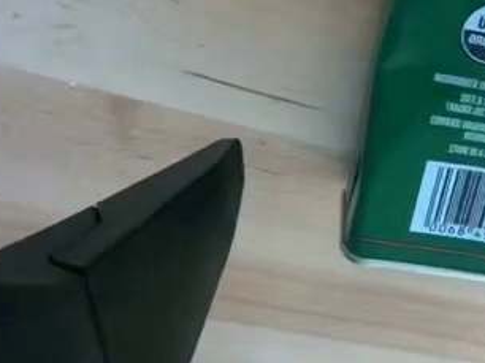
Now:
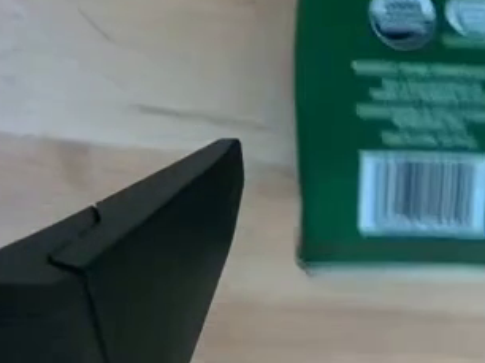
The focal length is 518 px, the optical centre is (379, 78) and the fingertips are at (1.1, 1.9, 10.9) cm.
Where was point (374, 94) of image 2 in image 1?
[450, 105]
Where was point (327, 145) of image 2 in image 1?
[394, 146]
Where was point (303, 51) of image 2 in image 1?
[388, 55]
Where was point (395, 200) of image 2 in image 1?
[449, 206]
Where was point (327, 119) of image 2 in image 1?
[399, 122]
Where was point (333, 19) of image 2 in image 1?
[425, 29]
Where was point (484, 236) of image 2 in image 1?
out of view
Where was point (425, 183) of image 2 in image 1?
[480, 194]
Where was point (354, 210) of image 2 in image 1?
[409, 210]
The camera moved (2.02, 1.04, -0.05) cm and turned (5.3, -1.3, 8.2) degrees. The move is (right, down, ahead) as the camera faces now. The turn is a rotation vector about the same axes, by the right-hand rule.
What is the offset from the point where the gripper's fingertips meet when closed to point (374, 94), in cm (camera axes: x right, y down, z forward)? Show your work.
In image 1: (450, 105)
Lens distortion: small
Corrected for the turn = (450, 105) rotated by (-5.3, 1.3, -8.2) degrees = (469, 142)
Shift in x = 469 − 374 = 95 px
Pixels from centre = 469 − 379 = 90 px
Depth = (focal length × move right − pixels from centre × move ahead) ÷ shift = (518 × 2.02 − 90 × (-0.05)) ÷ 95 = (1046.36 − (-4.5)) ÷ 95 = 1050.86 ÷ 95 = 11.1 cm
Right of the camera = (x − centre x) × depth ÷ focal length = (374 − 379) × 11.1 ÷ 518 = -0.1 cm
Down from the camera = (y − centre y) × depth ÷ focal length = (94 − 78) × 11.1 ÷ 518 = 0.3 cm
From the fingertips = (right, down, depth) − fingertips = (-0.1, 0.3, 11.1) − (1.1, 1.9, 10.9) = (-1.2, -1.6, 0.2) cm
Between the fingers? maybe
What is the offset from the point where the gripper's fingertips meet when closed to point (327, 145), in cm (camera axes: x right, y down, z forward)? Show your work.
In image 1: (394, 146)
Lens distortion: small
Corrected for the turn = (394, 146) rotated by (-5.3, 1.3, -8.2) degrees = (419, 192)
Shift in x = 419 − 327 = 92 px
Pixels from centre = 419 − 379 = 40 px
Depth = (focal length × move right − pixels from centre × move ahead) ÷ shift = (518 × 2.02 − 40 × (-0.05)) ÷ 92 = (1046.36 − (-2)) ÷ 92 = 1048.36 ÷ 92 = 11.4 cm
Right of the camera = (x − centre x) × depth ÷ focal length = (327 − 379) × 11.4 ÷ 518 = -1.1 cm
Down from the camera = (y − centre y) × depth ÷ focal length = (145 − 78) × 11.4 ÷ 518 = 1.5 cm
From the fingertips = (right, down, depth) − fingertips = (-1.1, 1.5, 11.4) − (1.1, 1.9, 10.9) = (-2.2, -0.4, 0.5) cm
Between the fingers? maybe
